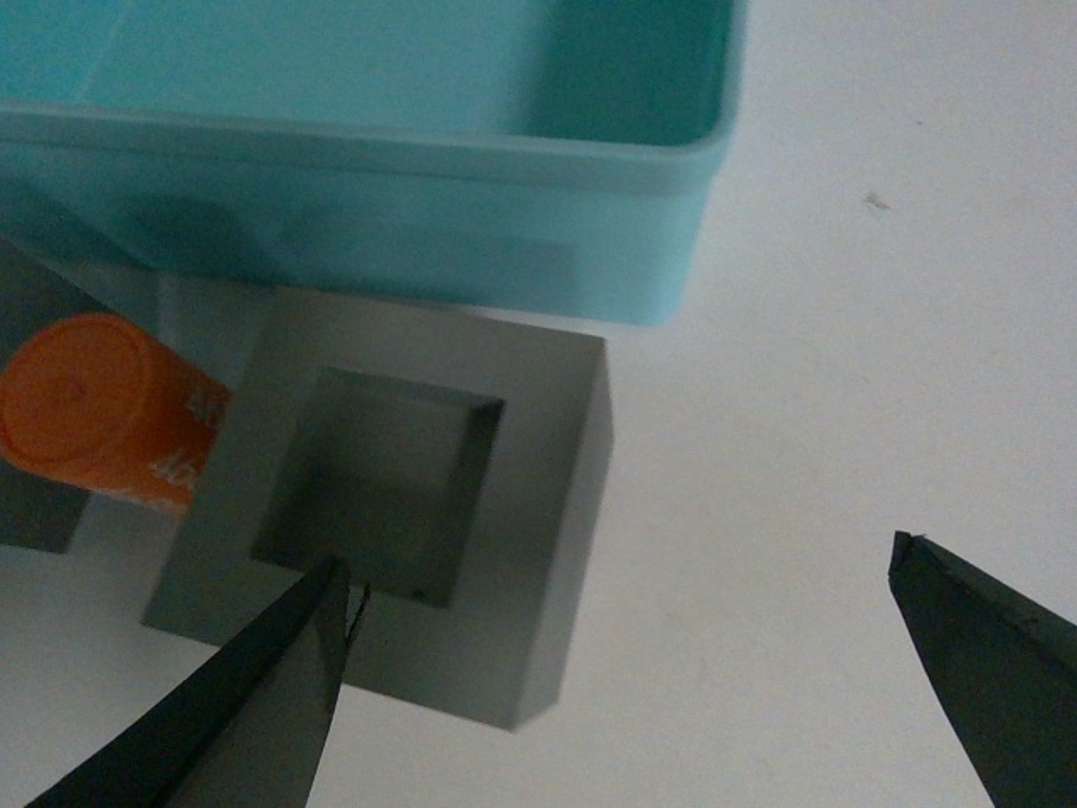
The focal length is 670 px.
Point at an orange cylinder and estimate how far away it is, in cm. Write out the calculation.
Pixel: (106, 413)
Edge pixels: (79, 485), (137, 327)
Size in pixels = √((137 − 79)² + (485 − 327)²) = 168 px
Actual size ≈ 4.5 cm
Depth = focal length × actual size ÷ size in pixels = 670 × 4.5 ÷ 168 = 17.9 cm
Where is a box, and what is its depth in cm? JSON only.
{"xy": [488, 152], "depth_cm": 16.4}
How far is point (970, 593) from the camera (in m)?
0.084
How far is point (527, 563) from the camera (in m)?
0.147
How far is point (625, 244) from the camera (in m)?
0.195
